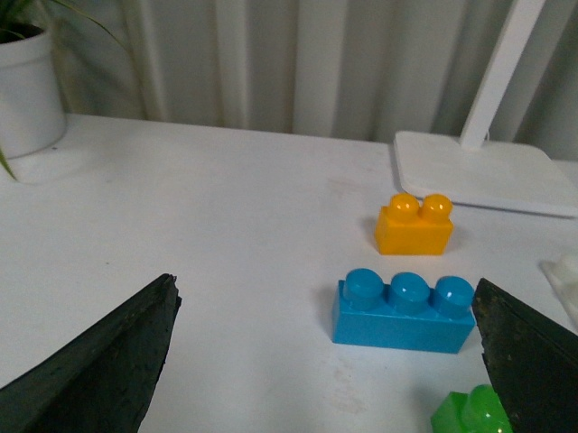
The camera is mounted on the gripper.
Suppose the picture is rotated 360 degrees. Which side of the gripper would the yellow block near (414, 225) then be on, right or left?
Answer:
Right
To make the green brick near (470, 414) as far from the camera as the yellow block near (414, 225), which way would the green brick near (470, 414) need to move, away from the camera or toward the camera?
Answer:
Away from the camera
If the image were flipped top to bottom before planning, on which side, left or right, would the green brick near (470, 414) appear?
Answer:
Right
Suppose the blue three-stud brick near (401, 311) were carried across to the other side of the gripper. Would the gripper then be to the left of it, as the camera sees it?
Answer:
No
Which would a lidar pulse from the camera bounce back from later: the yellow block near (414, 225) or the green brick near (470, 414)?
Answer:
The yellow block
